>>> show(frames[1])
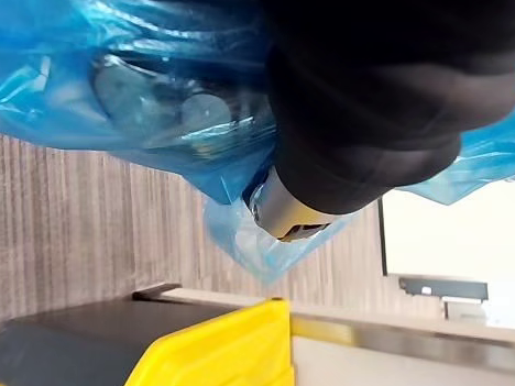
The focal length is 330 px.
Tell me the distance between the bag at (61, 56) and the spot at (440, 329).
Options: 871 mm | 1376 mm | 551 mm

551 mm

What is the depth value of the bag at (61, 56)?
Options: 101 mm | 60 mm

101 mm

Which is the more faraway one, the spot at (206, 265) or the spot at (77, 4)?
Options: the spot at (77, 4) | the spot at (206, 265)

the spot at (206, 265)

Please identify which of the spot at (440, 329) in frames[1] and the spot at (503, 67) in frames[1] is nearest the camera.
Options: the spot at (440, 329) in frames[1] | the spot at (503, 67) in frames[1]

the spot at (503, 67) in frames[1]

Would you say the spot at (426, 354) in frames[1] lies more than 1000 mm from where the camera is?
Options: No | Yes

No

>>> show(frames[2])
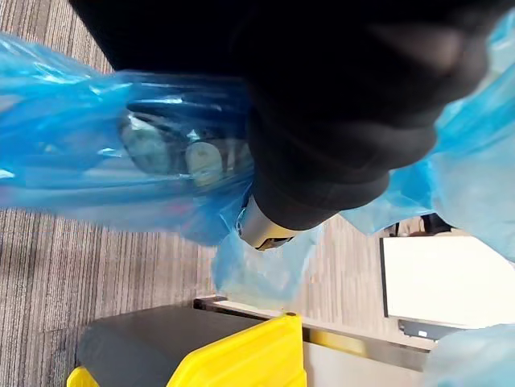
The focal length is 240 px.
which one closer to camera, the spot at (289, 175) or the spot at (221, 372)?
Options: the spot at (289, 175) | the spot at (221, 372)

the spot at (289, 175)

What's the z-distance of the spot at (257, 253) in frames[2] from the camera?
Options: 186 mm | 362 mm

186 mm

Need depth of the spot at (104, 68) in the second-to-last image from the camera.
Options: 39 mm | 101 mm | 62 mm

101 mm

